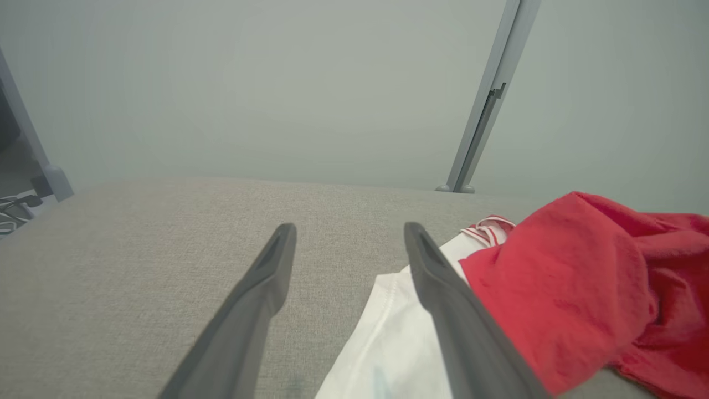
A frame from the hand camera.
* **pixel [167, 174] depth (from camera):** 64.1 cm.
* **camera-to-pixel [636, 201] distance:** 82.0 cm.
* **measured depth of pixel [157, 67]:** 52.3 cm.
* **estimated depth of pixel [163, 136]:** 59.5 cm.
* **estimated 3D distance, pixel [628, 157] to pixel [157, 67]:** 119.1 cm.
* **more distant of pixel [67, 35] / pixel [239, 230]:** Pixel [67, 35].
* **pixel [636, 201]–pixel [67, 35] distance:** 150.3 cm.
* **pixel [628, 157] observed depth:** 73.1 cm.
